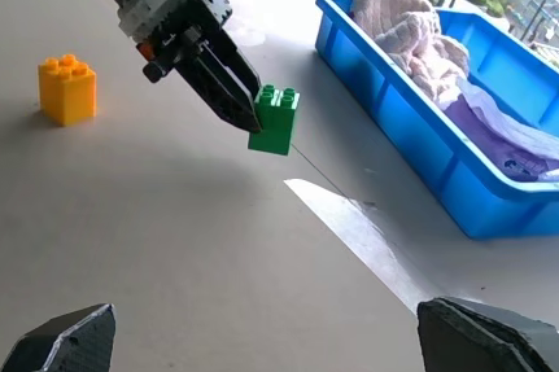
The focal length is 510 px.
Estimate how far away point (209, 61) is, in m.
0.33
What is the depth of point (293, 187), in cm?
37.7
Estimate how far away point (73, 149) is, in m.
0.35
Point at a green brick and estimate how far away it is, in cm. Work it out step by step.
Pixel: (276, 106)
Edges: (268, 151), (279, 91)
Span in the image = √((279 - 268)² + (151 - 91)²) = 61 px
Physical span ≈ 4.4 cm
Distance from the camera = focal length × physical span / span in the image = 510 × 4.4 / 61 = 36.8 cm
